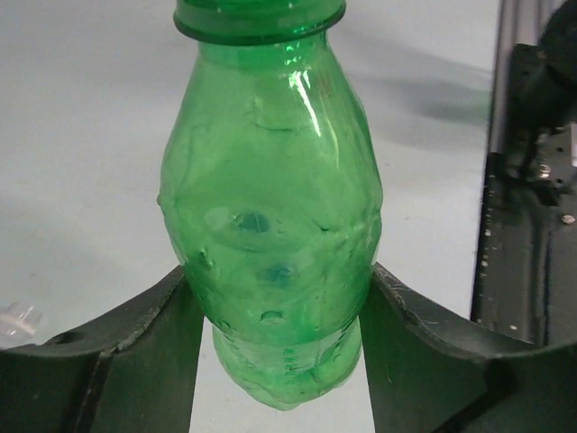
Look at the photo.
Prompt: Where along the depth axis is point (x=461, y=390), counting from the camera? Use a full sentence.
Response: Point (x=461, y=390) appears at a camera distance of 6cm.

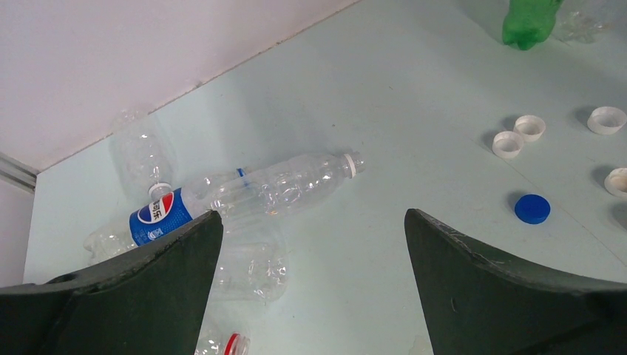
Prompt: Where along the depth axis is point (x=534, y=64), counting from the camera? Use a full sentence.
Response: Point (x=534, y=64) appears at a camera distance of 43cm.

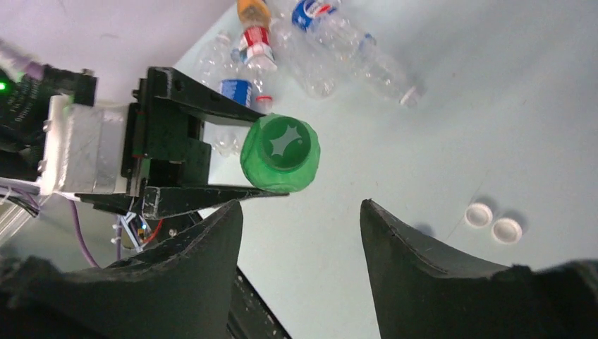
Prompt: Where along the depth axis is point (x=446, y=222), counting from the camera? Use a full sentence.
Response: Point (x=446, y=222) appears at a camera distance of 41cm.

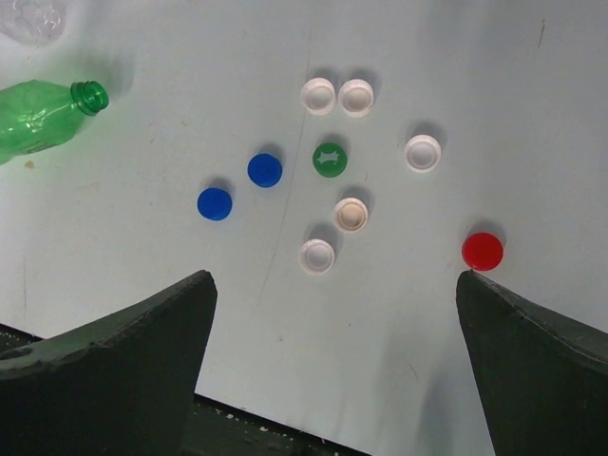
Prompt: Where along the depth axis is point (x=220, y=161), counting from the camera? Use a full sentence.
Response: Point (x=220, y=161) appears at a camera distance of 40cm.

